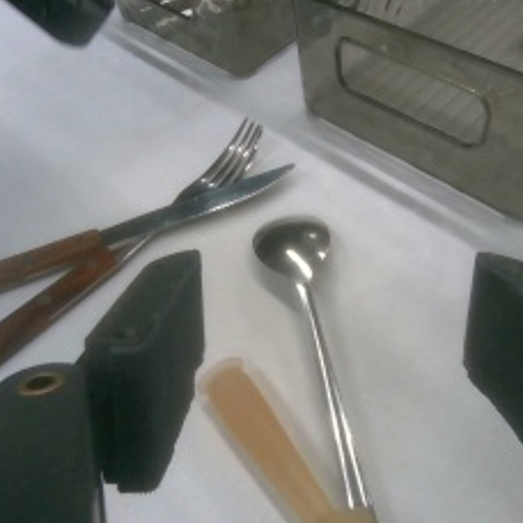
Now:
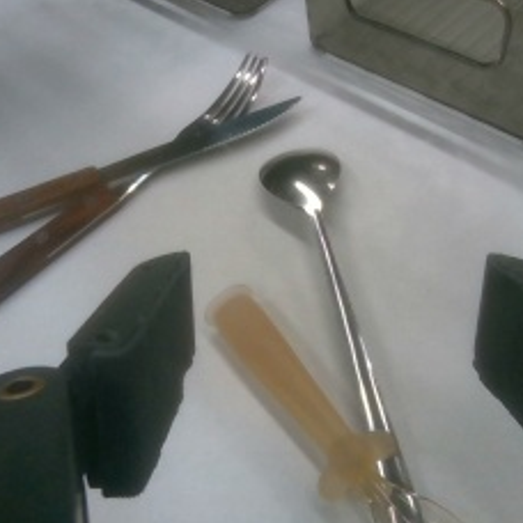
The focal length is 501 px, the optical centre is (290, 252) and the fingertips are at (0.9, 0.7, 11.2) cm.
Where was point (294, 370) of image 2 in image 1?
[280, 444]
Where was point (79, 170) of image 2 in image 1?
[82, 233]
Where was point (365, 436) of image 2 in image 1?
[346, 515]
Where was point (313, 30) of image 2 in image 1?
[307, 95]
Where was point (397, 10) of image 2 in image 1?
[383, 87]
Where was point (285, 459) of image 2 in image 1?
out of view
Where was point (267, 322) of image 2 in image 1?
[256, 394]
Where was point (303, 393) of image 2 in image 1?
[288, 468]
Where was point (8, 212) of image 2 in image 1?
[12, 272]
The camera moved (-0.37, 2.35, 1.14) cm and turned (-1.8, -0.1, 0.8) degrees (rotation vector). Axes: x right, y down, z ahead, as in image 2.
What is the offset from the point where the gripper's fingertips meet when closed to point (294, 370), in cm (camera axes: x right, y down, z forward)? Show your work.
In image 1: (280, 444)
Lens distortion: small
Without the rotation = (280, 444) rotated by (1.8, 0.1, -0.8) degrees = (284, 426)
Disparity in y = 426 - 370 = 56 px
Pixels from centre = 426 - 252 = 174 px
Depth = (focal length * move down - pixels from centre * move ahead) / disparity = (501 * 2.35 - 174 * 1.14) / 56 = (1177.35 - 198.36) / 56 = 978.99 / 56 = 17.5 cm
Right of the camera = (x - centre x) * depth / focal length = (294 - 290) * 17.5 / 501 = 0.1 cm
Down from the camera = (y - centre y) * depth / focal length = (370 - 252) * 17.5 / 501 = 4.1 cm
Offset = (right, down, depth) - fingertips = (0.1, 4.1, 17.5) - (0.9, 0.7, 11.2) = (-0.8, 3.4, 6.3) cm
Is that point where the fingertips would close? no
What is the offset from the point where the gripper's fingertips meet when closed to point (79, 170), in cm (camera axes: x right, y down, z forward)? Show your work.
In image 1: (82, 233)
Lens distortion: small
Without the rotation = (82, 233) rotated by (1.8, 0.1, -0.8) degrees = (82, 220)
Disparity in y = 220 - 170 = 50 px
Pixels from centre = 220 - 252 = -32 px
Depth = (focal length * move down - pixels from centre * move ahead) / disparity = (501 * 2.35 - (-32) * 1.14) / 50 = (1177.35 - (-36.48)) / 50 = 1213.83 / 50 = 24.3 cm
Right of the camera = (x - centre x) * depth / focal length = (79 - 290) * 24.3 / 501 = -10.2 cm
Down from the camera = (y - centre y) * depth / focal length = (170 - 252) * 24.3 / 501 = -4.0 cm
Offset = (right, down, depth) - fingertips = (-10.2, -4.0, 24.3) - (0.9, 0.7, 11.2) = (-11.1, -4.7, 13.1) cm
Is that point where the fingertips would close? no
